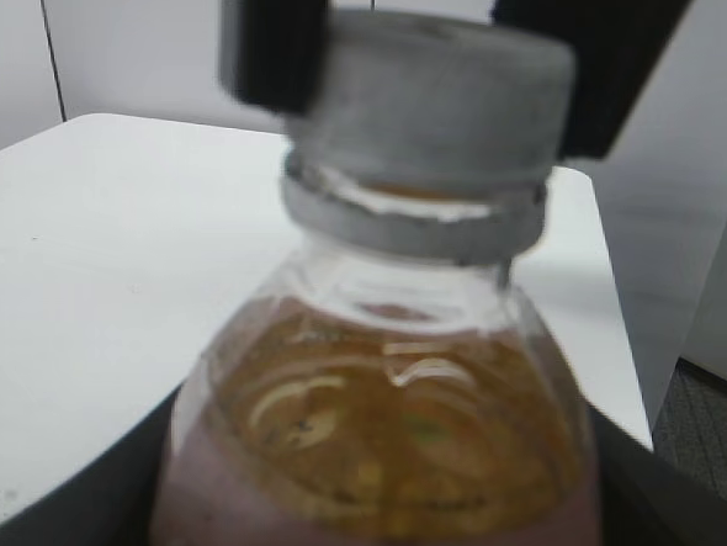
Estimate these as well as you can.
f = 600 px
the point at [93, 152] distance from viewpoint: 61.3 centimetres.
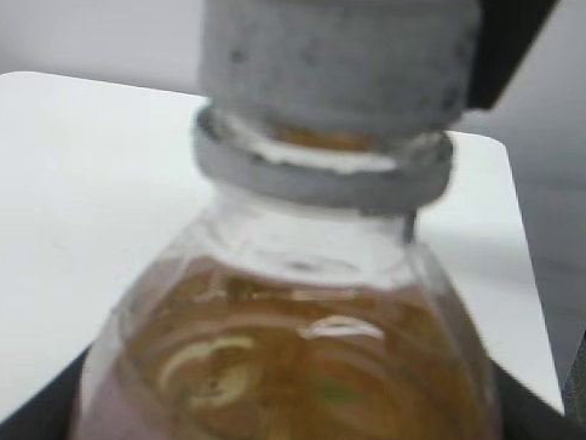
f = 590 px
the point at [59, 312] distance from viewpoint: 34.1 centimetres.
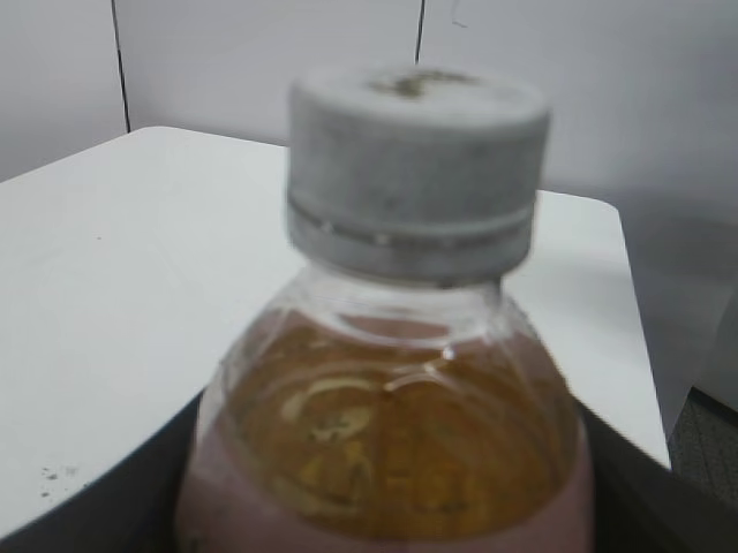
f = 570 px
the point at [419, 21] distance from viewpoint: 59.3 centimetres.
